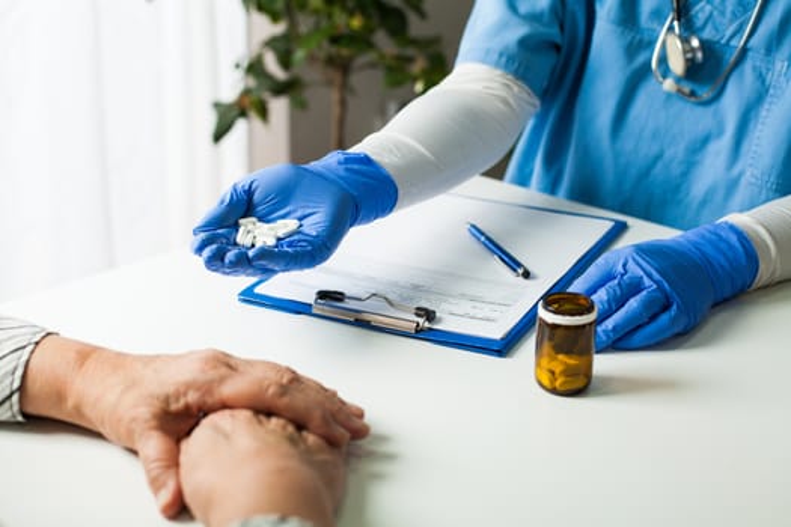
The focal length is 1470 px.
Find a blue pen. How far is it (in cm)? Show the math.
Pixel: (499, 252)
Endpoints: (467, 225), (528, 277)
Size in the image = sqrt((528 - 467)**2 + (277 - 225)**2) = 80 px
Actual size ~ 7.1 cm
Depth = focal length * actual size / size in the image = 1470 * 7.1 / 80 = 130.5 cm
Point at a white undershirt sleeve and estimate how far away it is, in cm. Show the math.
Pixel: (451, 131)
Endpoints: (387, 170), (526, 86)
Size in the image = sqrt((526 - 387)**2 + (170 - 86)**2) = 162 px
Actual size ~ 15.7 cm
Depth = focal length * actual size / size in the image = 1470 * 15.7 / 162 = 142.5 cm
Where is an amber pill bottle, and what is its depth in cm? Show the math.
Pixel: (565, 342)
Endpoints: (562, 395), (568, 292)
Size in the image = sqrt((568 - 562)**2 + (395 - 292)**2) = 103 px
Actual size ~ 7.7 cm
Depth = focal length * actual size / size in the image = 1470 * 7.7 / 103 = 109.9 cm
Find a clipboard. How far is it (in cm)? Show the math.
Pixel: (443, 271)
Endpoints: (238, 298), (618, 235)
Size in the image = sqrt((618 - 238)**2 + (298 - 235)**2) = 385 px
Actual size ~ 33.4 cm
Depth = focal length * actual size / size in the image = 1470 * 33.4 / 385 = 127.5 cm
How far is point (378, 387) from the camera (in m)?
1.122
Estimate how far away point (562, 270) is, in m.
1.296
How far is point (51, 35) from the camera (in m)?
1.899
